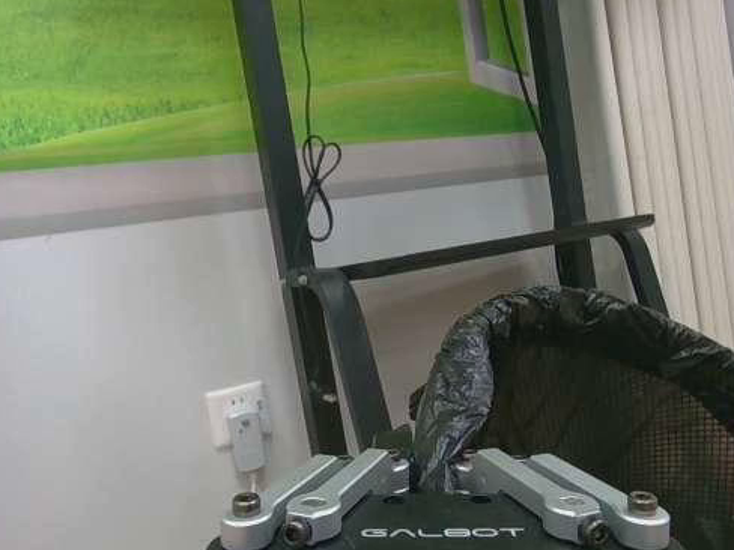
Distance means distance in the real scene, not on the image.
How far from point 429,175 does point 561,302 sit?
0.807 metres

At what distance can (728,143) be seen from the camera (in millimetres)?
1166

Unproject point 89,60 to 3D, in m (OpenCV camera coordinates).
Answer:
(-0.375, -0.289, 0.830)

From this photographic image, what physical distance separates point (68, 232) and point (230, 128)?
10.69 inches

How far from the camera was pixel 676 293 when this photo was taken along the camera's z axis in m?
1.086

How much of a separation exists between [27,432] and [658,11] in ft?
4.122

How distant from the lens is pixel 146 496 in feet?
2.729

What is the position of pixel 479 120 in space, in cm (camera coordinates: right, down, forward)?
(20.6, -28.3, 109.7)

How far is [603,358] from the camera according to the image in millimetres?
278

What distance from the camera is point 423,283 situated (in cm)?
103.0

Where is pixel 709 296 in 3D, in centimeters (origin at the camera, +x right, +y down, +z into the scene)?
(67.1, 4.2, 112.8)

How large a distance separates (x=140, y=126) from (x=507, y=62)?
26.56 inches

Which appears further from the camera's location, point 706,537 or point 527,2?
point 527,2

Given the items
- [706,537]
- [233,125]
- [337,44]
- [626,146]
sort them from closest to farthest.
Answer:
[706,537] < [233,125] < [337,44] < [626,146]

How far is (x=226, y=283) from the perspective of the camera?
0.893 metres

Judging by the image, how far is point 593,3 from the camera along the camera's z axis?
104.7cm

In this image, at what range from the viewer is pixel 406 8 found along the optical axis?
1042 millimetres

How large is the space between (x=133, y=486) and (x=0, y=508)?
6.19 inches

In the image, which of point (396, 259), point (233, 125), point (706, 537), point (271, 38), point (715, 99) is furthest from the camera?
point (715, 99)

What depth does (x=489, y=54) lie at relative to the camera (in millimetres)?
1112

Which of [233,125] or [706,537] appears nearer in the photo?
[706,537]

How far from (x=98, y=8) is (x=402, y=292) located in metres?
0.606

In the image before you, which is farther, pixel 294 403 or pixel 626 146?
pixel 626 146
